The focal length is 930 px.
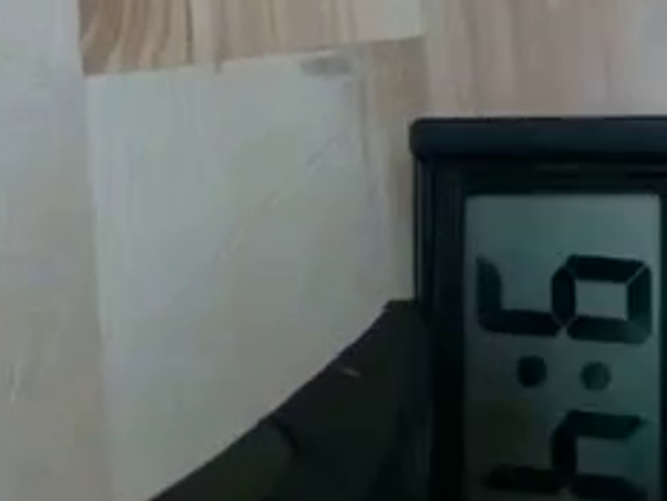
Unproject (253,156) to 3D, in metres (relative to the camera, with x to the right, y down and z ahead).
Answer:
(-0.010, -0.012, 0.119)

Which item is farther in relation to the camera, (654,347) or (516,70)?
(516,70)

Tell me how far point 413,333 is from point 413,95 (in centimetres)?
3.4

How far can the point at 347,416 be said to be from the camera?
0.08 meters

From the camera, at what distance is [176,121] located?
0.397 ft

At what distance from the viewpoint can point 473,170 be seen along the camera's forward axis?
0.328 feet

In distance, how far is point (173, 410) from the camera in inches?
4.68

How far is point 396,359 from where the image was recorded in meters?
0.09

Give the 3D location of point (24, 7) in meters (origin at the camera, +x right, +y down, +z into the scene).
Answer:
(-0.039, -0.031, 0.125)

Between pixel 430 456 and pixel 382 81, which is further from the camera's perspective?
pixel 382 81

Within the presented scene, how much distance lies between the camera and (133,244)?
0.12 metres

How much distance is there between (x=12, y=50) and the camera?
0.12m

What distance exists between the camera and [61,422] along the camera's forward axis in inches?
4.76

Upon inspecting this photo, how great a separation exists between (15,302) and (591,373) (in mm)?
71

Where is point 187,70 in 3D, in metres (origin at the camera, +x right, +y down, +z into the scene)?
(-0.018, -0.023, 0.121)

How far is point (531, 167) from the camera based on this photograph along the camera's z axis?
0.10 meters

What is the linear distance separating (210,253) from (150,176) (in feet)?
0.04

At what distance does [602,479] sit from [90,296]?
0.07 m

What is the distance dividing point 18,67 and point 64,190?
1.7 cm

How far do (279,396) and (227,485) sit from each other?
0.162 ft
